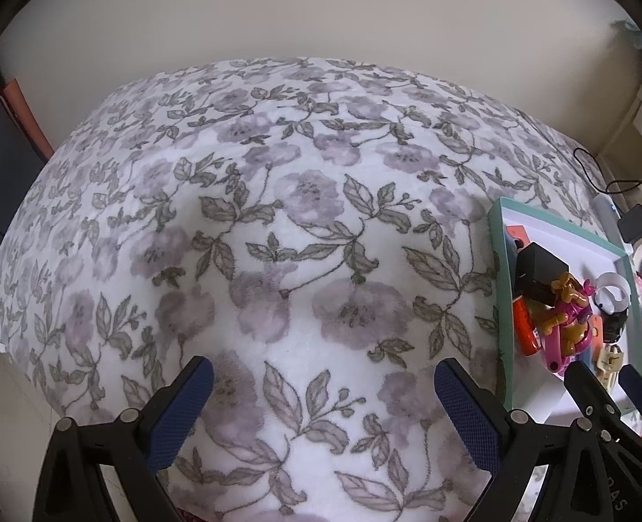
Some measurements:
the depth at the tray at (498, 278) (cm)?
21.0 cm
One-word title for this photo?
Tabletop
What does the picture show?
Two black gripper arms with blue pads reach over a surface covered in grey floral cloth, with a box of small colourful items on the right.
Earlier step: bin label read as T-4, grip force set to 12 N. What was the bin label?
T-4
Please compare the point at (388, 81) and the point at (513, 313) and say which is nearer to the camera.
the point at (513, 313)
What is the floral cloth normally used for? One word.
Covering
